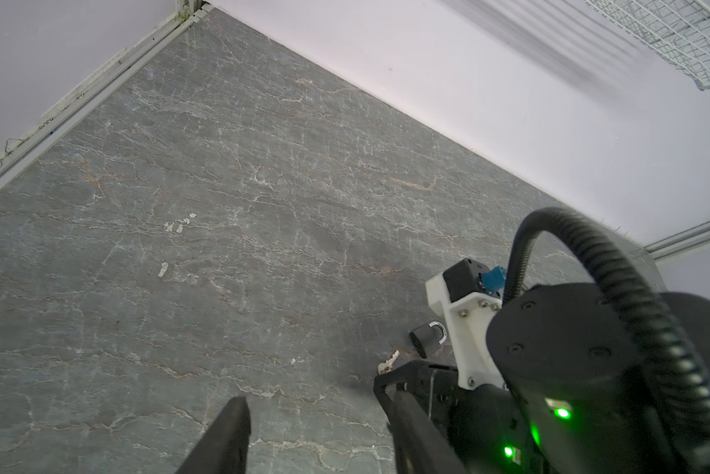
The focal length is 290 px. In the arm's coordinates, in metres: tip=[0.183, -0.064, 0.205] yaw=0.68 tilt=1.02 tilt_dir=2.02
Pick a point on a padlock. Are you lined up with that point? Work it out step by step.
Padlock: pixel (427, 342)
Where the gripper would land if it went straight down: (234, 421)
Gap right in the picture ≈ 0.218 m
Gap up in the picture ≈ 0.077 m
Picture right, in the arm's axes = (cos(yaw), sin(yaw)) = (cos(0.68), sin(0.68)) = (0.778, 0.629)
Picture up, in the arm's axes = (-sin(yaw), cos(yaw)) = (-0.629, 0.778)
Move = gap right × picture right + gap up × picture up = 0.218 × (0.778, 0.629) + 0.077 × (-0.629, 0.778) = (0.121, 0.197) m
New position = tip + move = (0.183, -0.064) + (0.121, 0.197) = (0.304, 0.133) m
Distance to move = √(0.121² + 0.197²) = 0.231 m
Lined up (within 0.02 m)? 0.231 ≥ 0.02, so no
